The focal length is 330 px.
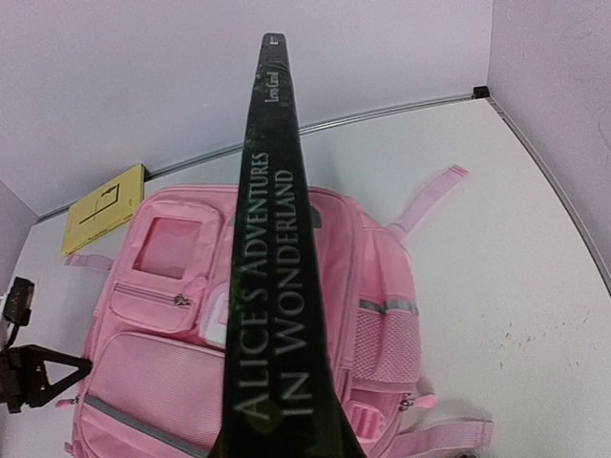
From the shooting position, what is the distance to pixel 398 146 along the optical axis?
0.487m

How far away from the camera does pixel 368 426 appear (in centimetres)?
25.2

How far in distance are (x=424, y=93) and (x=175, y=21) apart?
456 mm

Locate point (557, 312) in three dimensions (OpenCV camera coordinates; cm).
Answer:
(28.8, 9.2, 28.1)

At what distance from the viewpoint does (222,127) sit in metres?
0.596

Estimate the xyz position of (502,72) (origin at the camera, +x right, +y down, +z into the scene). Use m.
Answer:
(0.363, -0.279, 0.462)

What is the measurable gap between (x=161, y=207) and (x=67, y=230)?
386 mm

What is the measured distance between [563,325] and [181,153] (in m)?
0.694

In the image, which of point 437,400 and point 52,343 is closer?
point 437,400

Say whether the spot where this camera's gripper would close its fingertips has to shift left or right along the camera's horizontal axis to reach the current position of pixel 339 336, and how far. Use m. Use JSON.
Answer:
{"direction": "right", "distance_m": 0.030}

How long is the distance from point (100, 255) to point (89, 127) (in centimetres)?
26.1

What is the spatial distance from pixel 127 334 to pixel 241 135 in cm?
43.2

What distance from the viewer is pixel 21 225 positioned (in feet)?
2.211

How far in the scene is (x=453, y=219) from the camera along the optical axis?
388mm

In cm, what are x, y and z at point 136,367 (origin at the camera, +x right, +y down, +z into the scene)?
(-16.1, 13.8, 28.2)

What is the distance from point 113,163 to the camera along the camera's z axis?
0.633m

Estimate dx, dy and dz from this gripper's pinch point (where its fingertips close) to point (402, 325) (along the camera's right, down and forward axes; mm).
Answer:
(99, 42, 207)

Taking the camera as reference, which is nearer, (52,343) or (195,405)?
(195,405)

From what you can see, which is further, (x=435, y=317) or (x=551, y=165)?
(x=551, y=165)

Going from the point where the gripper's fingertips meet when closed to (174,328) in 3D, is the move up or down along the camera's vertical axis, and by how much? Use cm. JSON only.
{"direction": "down", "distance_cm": 4.5}

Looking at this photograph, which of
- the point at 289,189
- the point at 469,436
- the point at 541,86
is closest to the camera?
the point at 289,189

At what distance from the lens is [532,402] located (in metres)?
0.240

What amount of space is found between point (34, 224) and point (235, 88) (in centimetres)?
69.4

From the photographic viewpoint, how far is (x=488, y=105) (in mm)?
496

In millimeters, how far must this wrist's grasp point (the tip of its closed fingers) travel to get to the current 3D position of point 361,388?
201

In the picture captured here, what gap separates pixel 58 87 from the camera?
46.5cm

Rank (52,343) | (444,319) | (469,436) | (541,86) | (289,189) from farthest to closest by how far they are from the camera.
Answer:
(52,343), (541,86), (444,319), (469,436), (289,189)
